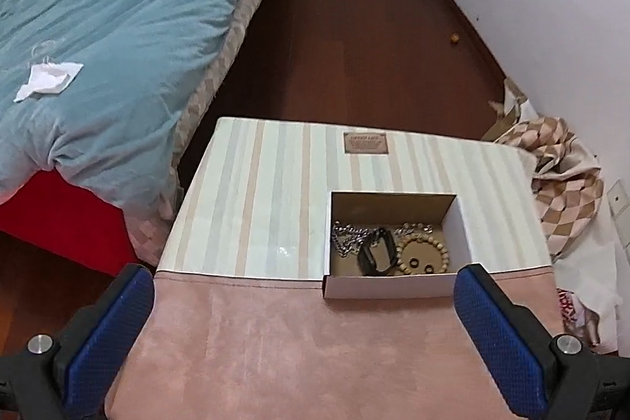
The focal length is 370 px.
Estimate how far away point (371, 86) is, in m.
1.50
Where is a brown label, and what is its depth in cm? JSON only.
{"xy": [365, 143], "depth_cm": 62.5}
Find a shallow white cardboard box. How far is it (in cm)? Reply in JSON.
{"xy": [389, 285], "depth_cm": 39.8}
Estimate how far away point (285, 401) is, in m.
0.35
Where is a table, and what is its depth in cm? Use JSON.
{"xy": [288, 398], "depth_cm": 34.9}
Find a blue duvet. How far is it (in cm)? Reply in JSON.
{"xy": [130, 43], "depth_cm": 59.0}
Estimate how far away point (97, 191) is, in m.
0.49
